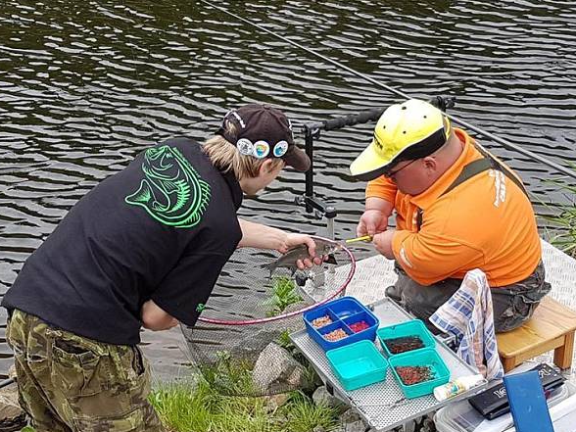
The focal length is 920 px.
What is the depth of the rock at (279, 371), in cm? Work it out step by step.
Opposite edges: (251, 372), (306, 372)
Physical span ≈ 29.5 cm
Apparent span = 306 − 251 = 55 px
Distance = focal length × physical span / apparent span = 920 × 29.5 / 55 = 493.5 cm
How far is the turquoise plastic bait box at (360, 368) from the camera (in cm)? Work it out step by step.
Opposite edges: (333, 373), (384, 357)
Physical span ≈ 23.6 cm
Apparent span = √((384 − 333)² + (373 − 357)²) = 53 px
Distance = focal length × physical span / apparent span = 920 × 23.6 / 53 = 409.7 cm
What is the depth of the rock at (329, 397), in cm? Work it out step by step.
Opposite edges: (316, 387), (344, 409)
Physical span ≈ 18.9 cm
Apparent span = √((344 − 316)² + (409 − 387)²) = 36 px
Distance = focal length × physical span / apparent span = 920 × 18.9 / 36 = 483.0 cm
